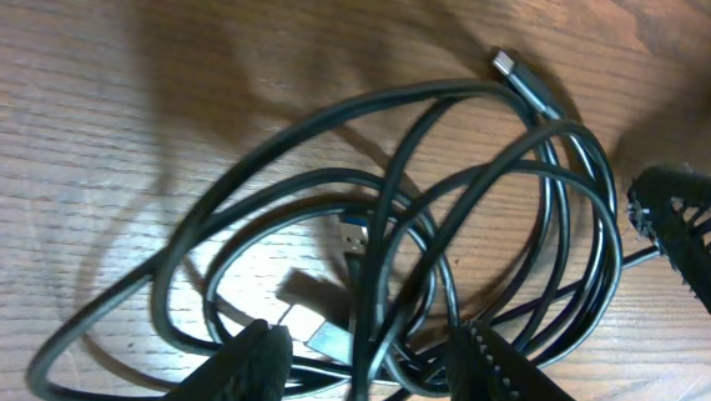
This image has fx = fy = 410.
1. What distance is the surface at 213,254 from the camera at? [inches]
5.5 inches or so.
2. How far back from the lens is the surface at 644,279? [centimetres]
Its depth is about 21.4 centimetres.
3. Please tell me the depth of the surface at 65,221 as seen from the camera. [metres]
Close to 0.122 metres.
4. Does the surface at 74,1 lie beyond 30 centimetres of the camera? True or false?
False
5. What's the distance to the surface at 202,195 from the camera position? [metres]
0.131 metres, roughly.
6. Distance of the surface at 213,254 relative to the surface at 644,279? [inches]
About 8.7 inches, straight-line.
